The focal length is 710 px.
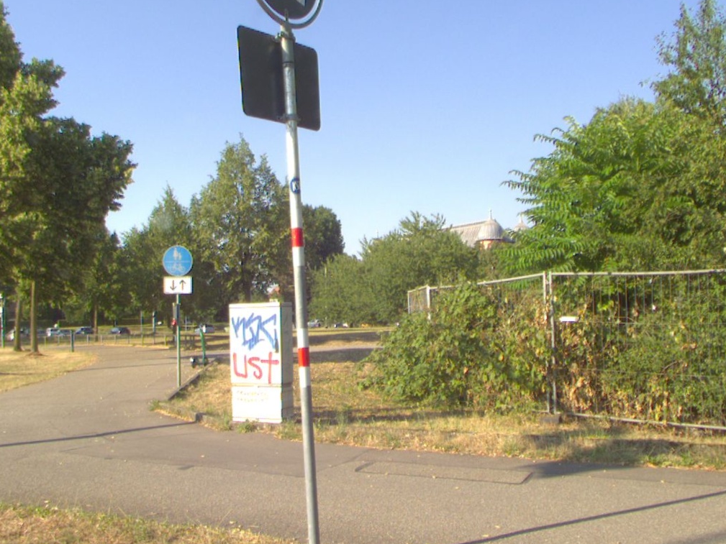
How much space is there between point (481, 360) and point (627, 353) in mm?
1941

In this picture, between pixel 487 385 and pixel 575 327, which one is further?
pixel 487 385

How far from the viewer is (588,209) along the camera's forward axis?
36.2ft

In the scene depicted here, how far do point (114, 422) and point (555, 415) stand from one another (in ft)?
20.0

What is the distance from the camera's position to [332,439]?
7829 millimetres

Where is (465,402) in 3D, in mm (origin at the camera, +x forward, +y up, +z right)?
(11342, -2014, 1647)

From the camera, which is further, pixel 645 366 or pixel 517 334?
pixel 517 334

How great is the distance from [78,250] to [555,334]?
79.5 feet

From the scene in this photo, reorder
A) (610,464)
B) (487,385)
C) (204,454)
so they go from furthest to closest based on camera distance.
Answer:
(487,385), (204,454), (610,464)

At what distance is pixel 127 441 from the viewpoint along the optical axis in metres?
8.19

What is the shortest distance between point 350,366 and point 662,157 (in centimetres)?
1209

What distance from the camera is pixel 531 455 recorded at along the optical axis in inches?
271

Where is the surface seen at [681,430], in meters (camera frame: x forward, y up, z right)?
(9.39, -2.01, 4.16)

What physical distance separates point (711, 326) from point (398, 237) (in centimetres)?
6479

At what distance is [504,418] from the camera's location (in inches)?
380

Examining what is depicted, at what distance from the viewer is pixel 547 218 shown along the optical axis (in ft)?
34.4

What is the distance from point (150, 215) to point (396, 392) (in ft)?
111

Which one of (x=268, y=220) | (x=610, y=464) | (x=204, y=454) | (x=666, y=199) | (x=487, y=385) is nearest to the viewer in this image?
(x=610, y=464)

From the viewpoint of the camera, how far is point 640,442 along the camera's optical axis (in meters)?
7.24

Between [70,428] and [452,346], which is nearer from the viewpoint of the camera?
[70,428]

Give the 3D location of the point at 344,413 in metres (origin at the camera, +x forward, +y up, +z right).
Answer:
(10.38, -2.03, -0.28)

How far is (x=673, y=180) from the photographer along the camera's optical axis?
9.11 m

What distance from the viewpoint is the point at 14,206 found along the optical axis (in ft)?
63.2
